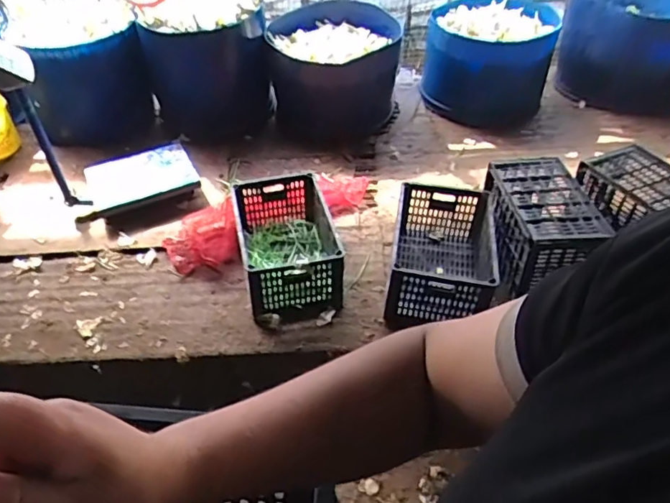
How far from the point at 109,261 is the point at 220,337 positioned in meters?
0.564

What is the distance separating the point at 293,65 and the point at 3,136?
4.163 ft

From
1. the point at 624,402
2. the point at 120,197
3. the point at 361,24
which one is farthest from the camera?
the point at 361,24

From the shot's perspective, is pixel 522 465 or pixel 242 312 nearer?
pixel 522 465

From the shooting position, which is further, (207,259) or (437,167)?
(437,167)

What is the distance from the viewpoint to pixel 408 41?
249.2cm

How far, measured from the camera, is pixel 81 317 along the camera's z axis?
166.6 centimetres

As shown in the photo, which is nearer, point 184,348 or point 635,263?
point 635,263

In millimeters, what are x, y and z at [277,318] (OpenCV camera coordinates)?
(-174, 202, 1634)

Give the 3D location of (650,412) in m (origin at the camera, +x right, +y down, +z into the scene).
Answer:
(0.115, 0.059, 0.210)

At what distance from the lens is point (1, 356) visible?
5.139 ft

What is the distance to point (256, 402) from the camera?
0.349 meters

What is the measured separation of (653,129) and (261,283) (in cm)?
148.9

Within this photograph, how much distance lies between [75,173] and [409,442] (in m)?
2.027

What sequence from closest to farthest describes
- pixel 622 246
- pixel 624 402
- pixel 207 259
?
pixel 624 402 < pixel 622 246 < pixel 207 259

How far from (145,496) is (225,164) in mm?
2031

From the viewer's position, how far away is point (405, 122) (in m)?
2.298

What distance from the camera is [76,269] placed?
5.999 ft

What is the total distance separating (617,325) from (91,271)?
1.858 metres

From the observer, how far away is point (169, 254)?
1.845m

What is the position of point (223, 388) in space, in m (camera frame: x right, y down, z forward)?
(-0.334, 0.409, 1.613)

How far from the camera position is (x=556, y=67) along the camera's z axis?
6.535 ft

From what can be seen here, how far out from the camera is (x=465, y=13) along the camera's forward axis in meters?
2.042
